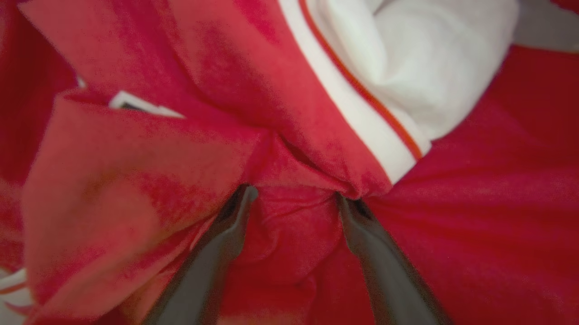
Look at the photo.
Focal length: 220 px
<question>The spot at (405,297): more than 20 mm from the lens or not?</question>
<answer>yes</answer>
